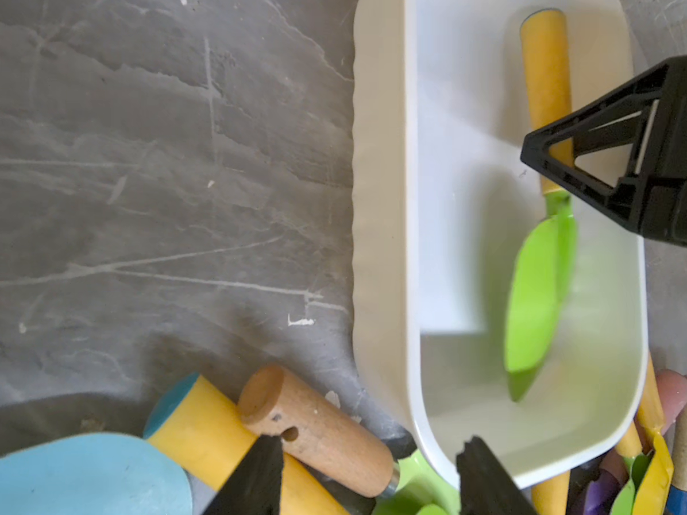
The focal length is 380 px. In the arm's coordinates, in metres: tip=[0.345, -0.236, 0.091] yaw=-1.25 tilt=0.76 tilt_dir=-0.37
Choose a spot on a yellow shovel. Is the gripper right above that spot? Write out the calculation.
Yellow shovel: at (653, 491)
Spot straight below the gripper: (291, 403)
Gap right in the image ≈ 0.277 m
Gap up in the image ≈ -0.104 m
Image right, in the arm's axes = (cos(yaw), sin(yaw)) = (cos(-1.25), sin(-1.25)) = (0.315, -0.949)
Image up, in the arm's axes = (-sin(yaw), cos(yaw)) = (0.949, 0.315)
Move = gap right × image right + gap up × image up = 0.277 × (0.315, -0.949) + (-0.104) × (0.949, 0.315) = (-0.011, -0.296) m
Goal = tip + move = (0.345, -0.236) + (-0.011, -0.296) = (0.334, -0.532) m
Length of the move = √((-0.011)² + (-0.296)²) = 0.296 m
Lined up (within 0.02 m)? 0.296 ≥ 0.02, so no
